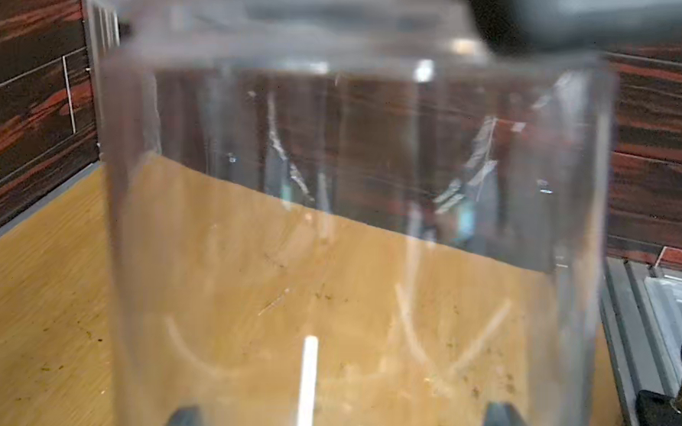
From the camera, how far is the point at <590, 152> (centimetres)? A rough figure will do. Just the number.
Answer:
8
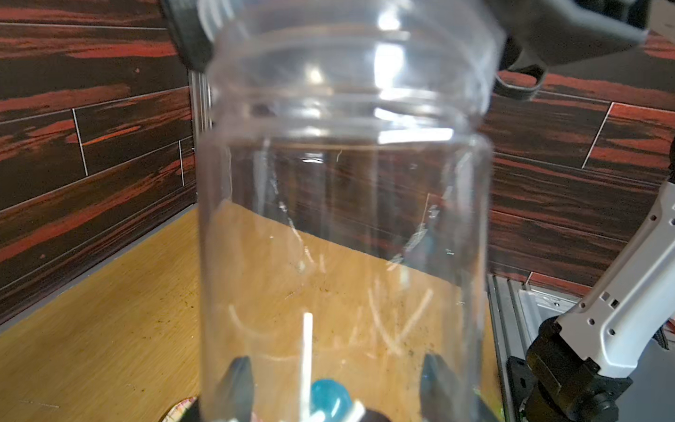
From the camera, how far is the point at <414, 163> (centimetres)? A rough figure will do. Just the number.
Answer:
6
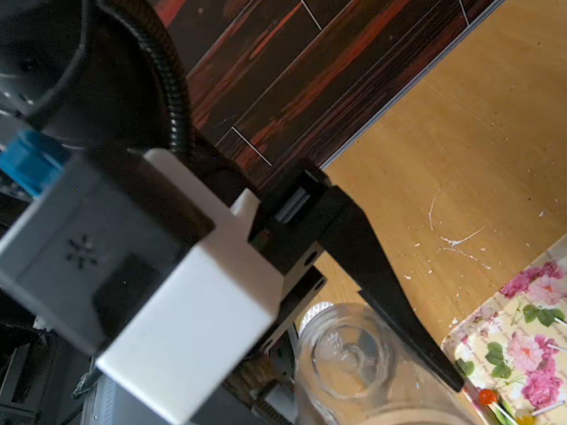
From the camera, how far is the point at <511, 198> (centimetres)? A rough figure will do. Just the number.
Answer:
44
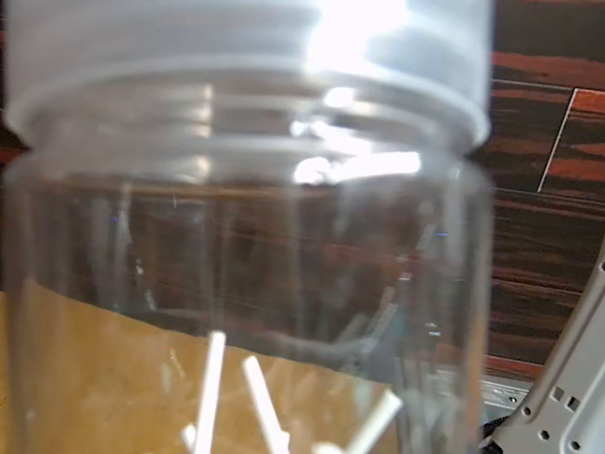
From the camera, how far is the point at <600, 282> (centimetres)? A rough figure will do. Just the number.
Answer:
34
